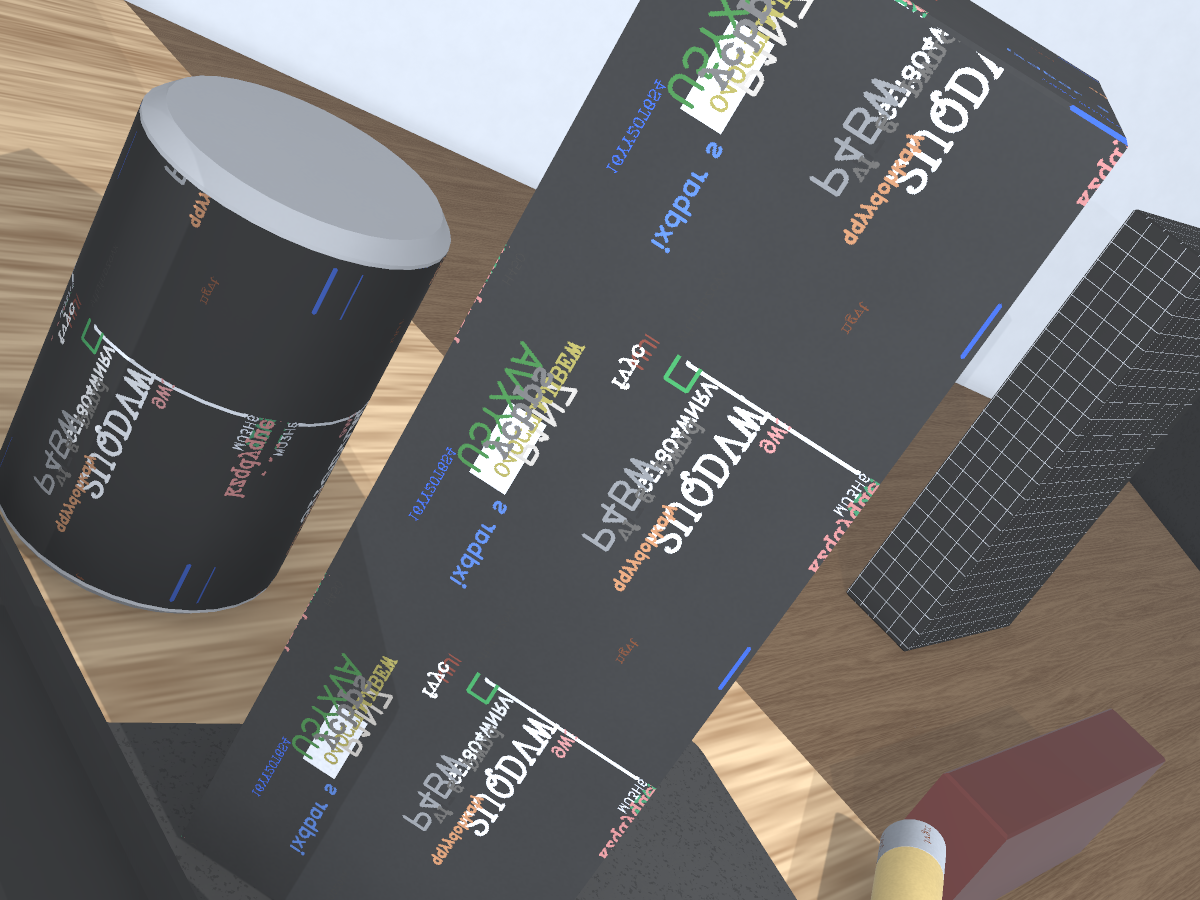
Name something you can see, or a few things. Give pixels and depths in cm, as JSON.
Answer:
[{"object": "can", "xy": [215, 345], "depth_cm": 31.5}]

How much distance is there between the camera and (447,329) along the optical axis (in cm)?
282.4

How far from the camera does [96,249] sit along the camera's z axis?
324 mm

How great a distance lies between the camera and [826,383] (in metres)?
0.234

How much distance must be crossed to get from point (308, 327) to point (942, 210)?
149 mm

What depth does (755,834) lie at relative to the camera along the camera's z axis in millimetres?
405

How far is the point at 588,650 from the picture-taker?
0.261m

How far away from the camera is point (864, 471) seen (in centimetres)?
23.7

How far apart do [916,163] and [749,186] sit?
0.025 meters

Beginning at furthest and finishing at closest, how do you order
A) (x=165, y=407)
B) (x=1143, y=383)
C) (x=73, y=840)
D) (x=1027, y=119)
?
1. (x=1143, y=383)
2. (x=165, y=407)
3. (x=73, y=840)
4. (x=1027, y=119)

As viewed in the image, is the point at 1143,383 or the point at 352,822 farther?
the point at 1143,383

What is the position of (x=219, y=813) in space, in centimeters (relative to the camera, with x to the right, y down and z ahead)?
(-7.6, 7.2, 29.5)

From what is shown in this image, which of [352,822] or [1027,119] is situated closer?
[1027,119]

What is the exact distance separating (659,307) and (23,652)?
168 millimetres

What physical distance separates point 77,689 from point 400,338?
0.106 metres

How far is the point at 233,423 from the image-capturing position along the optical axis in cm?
32.5

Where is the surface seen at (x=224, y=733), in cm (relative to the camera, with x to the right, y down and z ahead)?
(-8.4, 6.3, 33.1)

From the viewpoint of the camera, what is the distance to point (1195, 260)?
2.350 metres
